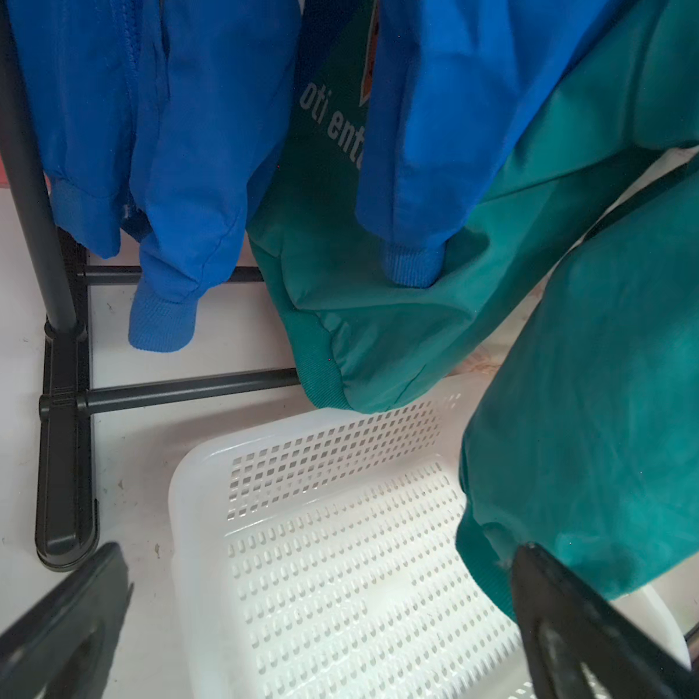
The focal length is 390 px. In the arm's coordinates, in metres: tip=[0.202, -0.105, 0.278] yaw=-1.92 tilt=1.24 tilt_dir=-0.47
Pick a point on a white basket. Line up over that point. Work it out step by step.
White basket: pixel (329, 595)
Where the gripper would land: (211, 658)
Error right in the picture ≈ 0.104 m
Error up in the picture ≈ 0.054 m
Picture right, in the arm's axes = (cos(yaw), sin(yaw)) = (cos(-1.92), sin(-1.92)) = (-0.342, -0.940)
Picture up, in the arm's axes = (-sin(yaw), cos(yaw)) = (0.940, -0.342)
Move = error right · picture right + error up · picture up = 0.104 · (-0.342, -0.940) + 0.054 · (0.940, -0.342) = (0.015, -0.116) m
Target = tip + move = (0.202, -0.105) + (0.015, -0.116) = (0.217, -0.221) m
Length of the move = √(0.015² + (-0.116)²) = 0.117 m
Already lined up (within 0.02 m)? 0.117 ≥ 0.02, so no
